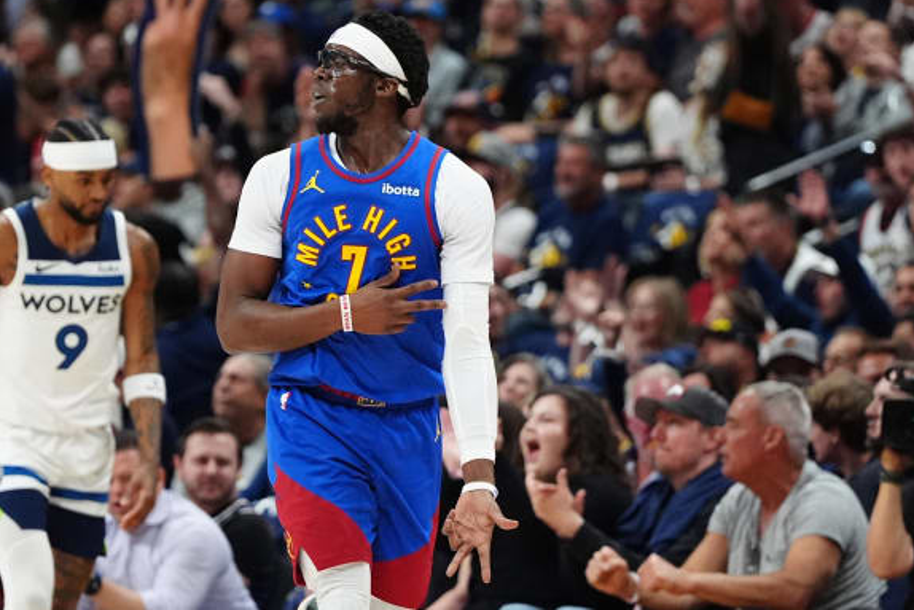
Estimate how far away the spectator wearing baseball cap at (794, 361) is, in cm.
1881.2
